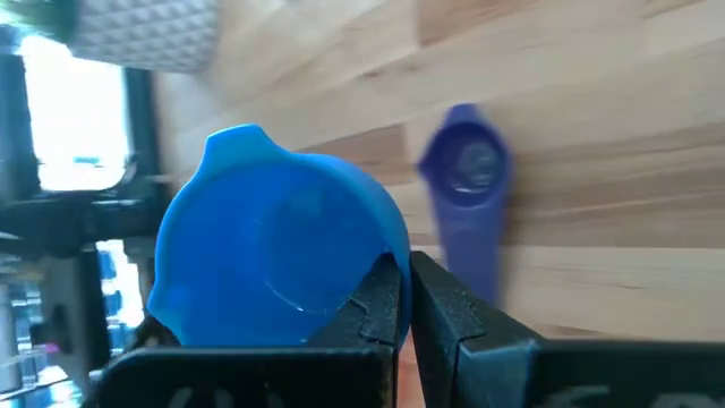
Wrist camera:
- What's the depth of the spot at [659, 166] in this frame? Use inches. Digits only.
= 6.7
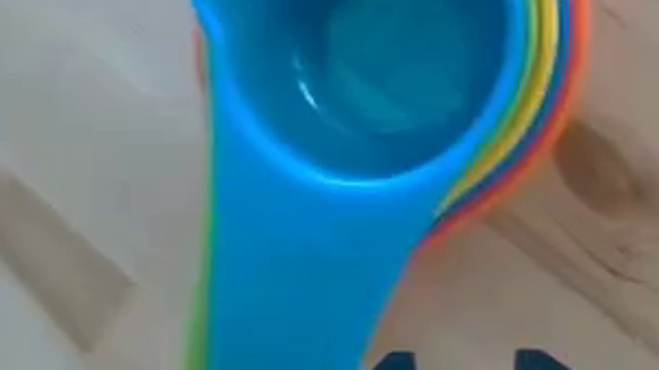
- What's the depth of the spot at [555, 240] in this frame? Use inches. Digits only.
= 7.6
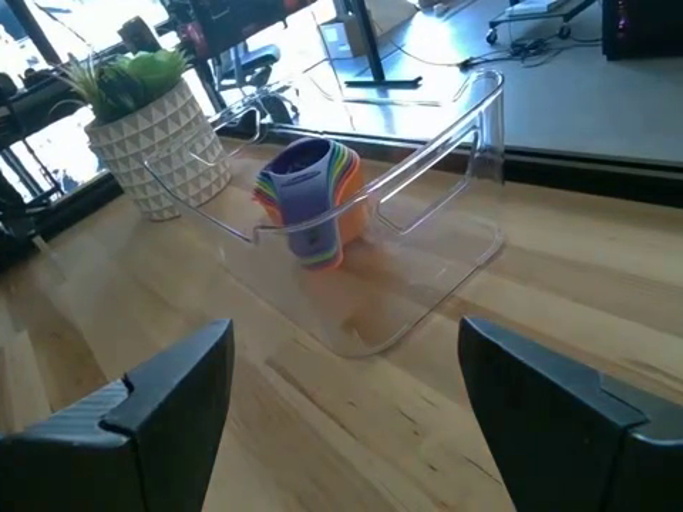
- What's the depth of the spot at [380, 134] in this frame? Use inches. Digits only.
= 19.6
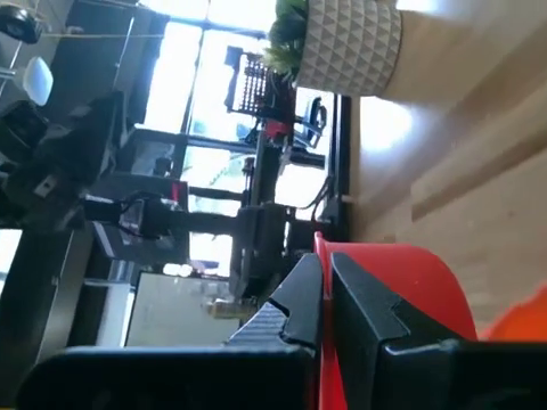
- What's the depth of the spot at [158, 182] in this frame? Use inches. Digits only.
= 41.0
